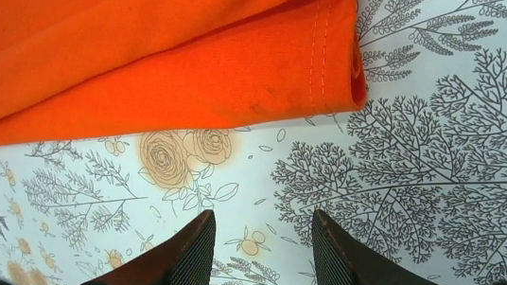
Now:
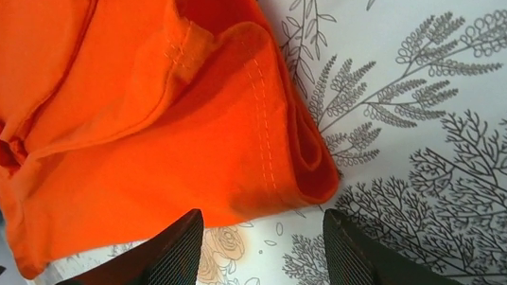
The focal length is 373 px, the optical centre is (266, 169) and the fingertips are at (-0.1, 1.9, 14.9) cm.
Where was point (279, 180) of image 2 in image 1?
[329, 85]
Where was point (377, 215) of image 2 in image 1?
[389, 128]
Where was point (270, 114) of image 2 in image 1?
[336, 23]
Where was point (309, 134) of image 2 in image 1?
[356, 49]
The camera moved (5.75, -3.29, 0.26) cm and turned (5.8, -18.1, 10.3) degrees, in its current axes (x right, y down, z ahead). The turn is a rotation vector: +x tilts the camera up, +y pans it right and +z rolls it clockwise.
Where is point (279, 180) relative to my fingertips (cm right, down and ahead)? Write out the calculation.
Same point in image 1: (329, 85)
Lens distortion: small
Without the rotation = (329, 85) rotated by (-5.8, 18.1, -10.3) degrees = (443, 96)
Parallax in x = 443 - 279 = 164 px
Pixels from centre = 443 - 266 = 177 px
Depth = (focal length * move right - pixels from centre * move ahead) / parallax = (373 * 5.75 - 177 * 0.26) / 164 = (2144.75 - 46.02) / 164 = 2098.73 / 164 = 12.8 cm
Right of the camera = (x - centre x) * depth / focal length = (279 - 266) * 12.8 / 373 = 0.4 cm
Down from the camera = (y - centre y) * depth / focal length = (180 - 169) * 12.8 / 373 = 0.4 cm
From the fingertips = (right, down, depth) - fingertips = (0.4, 0.4, 12.8) - (-0.1, 1.9, 14.9) = (0.5, -1.5, -2.1) cm
Between the fingers? no
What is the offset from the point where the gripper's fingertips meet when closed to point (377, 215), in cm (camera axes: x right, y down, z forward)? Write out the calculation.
Same point in image 1: (389, 128)
Lens distortion: small
Without the rotation = (389, 128) rotated by (-5.8, 18.1, -10.3) degrees = (530, 126)
Parallax in x = 530 - 377 = 153 px
Pixels from centre = 530 - 266 = 264 px
Depth = (focal length * move right - pixels from centre * move ahead) / parallax = (373 * 5.75 - 264 * 0.26) / 153 = (2144.75 - 68.64) / 153 = 2076.11 / 153 = 13.6 cm
Right of the camera = (x - centre x) * depth / focal length = (377 - 266) * 13.6 / 373 = 4.0 cm
Down from the camera = (y - centre y) * depth / focal length = (215 - 169) * 13.6 / 373 = 1.7 cm
From the fingertips = (right, down, depth) - fingertips = (4.0, 1.7, 13.6) - (-0.1, 1.9, 14.9) = (4.1, -0.2, -1.3) cm
Between the fingers? maybe
